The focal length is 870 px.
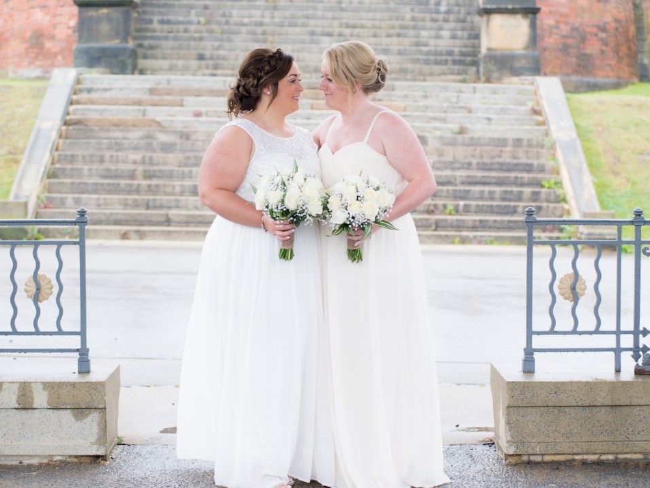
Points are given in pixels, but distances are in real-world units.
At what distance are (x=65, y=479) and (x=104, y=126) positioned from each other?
40.3ft

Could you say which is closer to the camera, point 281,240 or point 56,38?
point 281,240

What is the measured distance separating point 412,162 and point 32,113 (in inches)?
538

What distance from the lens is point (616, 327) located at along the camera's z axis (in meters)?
4.46

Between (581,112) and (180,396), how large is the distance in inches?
559

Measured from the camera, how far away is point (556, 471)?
164 inches

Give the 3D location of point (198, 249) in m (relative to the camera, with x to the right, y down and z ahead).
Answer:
(-1.80, 0.08, 12.34)

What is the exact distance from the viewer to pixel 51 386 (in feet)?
13.7

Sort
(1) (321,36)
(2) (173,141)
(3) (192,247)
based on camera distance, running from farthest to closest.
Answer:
(1) (321,36) → (2) (173,141) → (3) (192,247)

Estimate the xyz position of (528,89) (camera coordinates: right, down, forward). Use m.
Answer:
(4.07, -3.09, 17.34)

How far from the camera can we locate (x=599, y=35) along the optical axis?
77.0 feet

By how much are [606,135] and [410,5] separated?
7.67 meters

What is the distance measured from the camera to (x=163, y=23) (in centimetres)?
2082

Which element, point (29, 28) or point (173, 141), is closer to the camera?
point (173, 141)

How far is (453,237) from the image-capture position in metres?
13.4

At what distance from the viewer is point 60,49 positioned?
75.0ft

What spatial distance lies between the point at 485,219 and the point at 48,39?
47.4ft

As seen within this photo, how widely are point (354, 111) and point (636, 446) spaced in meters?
2.14

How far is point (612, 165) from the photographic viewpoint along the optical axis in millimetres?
15141

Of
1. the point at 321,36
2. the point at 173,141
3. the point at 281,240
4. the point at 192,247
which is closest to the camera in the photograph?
the point at 281,240

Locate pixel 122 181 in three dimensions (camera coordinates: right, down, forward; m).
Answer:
(-3.37, -1.04, 14.43)

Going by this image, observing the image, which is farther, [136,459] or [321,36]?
[321,36]

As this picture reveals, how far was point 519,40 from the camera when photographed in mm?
20133
